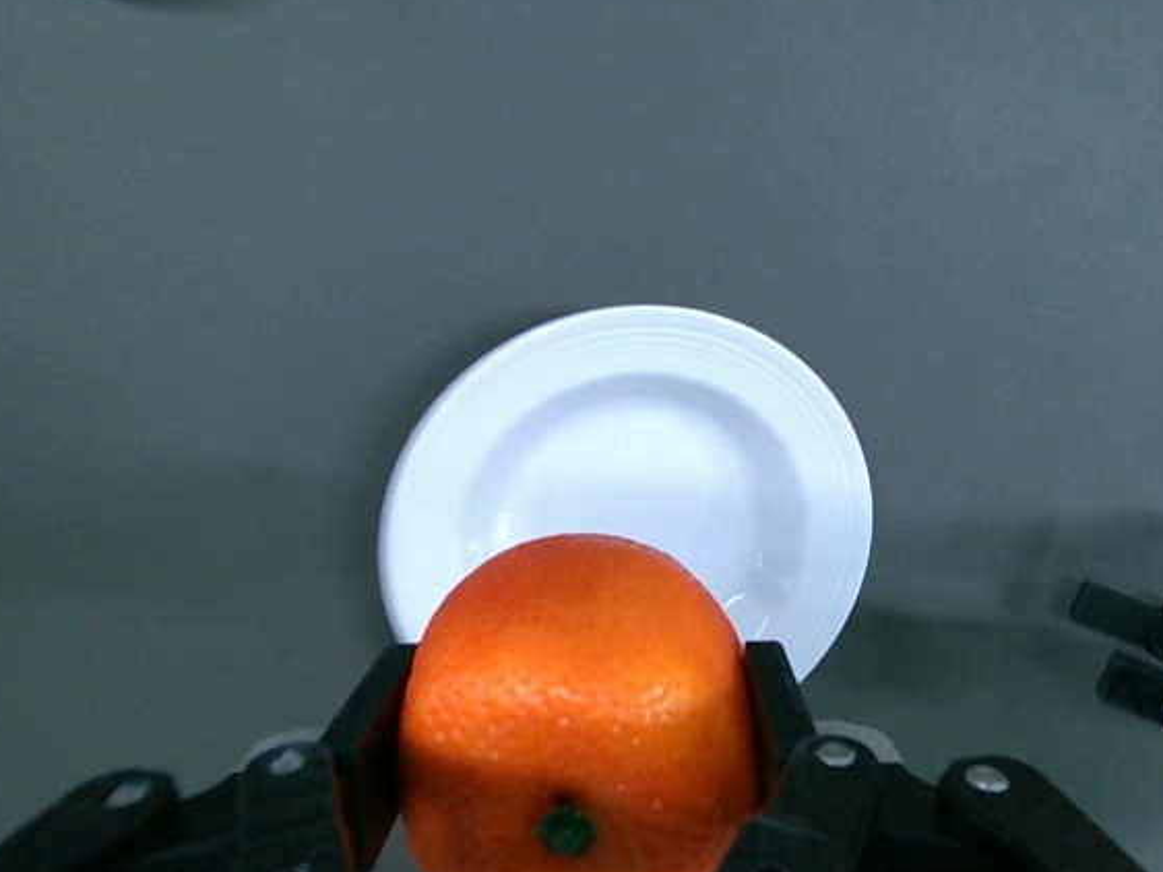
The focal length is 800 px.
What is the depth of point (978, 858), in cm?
9.9
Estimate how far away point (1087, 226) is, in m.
0.391
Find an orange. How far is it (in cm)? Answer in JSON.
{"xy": [577, 732], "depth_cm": 12.7}
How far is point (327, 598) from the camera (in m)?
0.374
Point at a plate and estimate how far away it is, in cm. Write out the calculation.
Pixel: (664, 426)
Edge pixels: (399, 460), (870, 505)
Apparent span = √((870 − 399)² + (505 − 460)²) = 473 px
True span ≈ 21.5 cm
Distance from the camera = focal length × true span ÷ apparent span = 800 × 21.5 ÷ 473 = 36.4 cm
